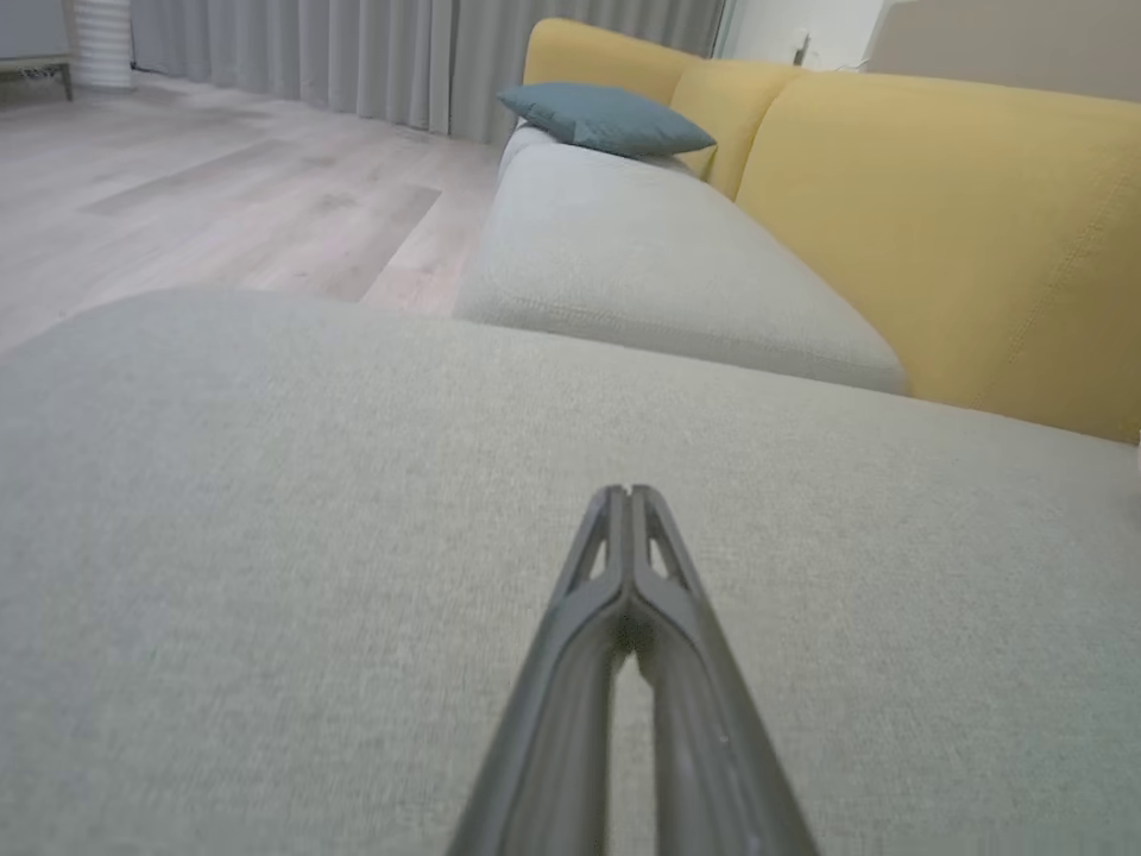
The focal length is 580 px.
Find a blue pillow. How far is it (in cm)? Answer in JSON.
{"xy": [607, 117], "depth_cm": 155.4}
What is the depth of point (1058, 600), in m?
0.298
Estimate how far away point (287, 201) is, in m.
1.699
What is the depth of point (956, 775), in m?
0.210
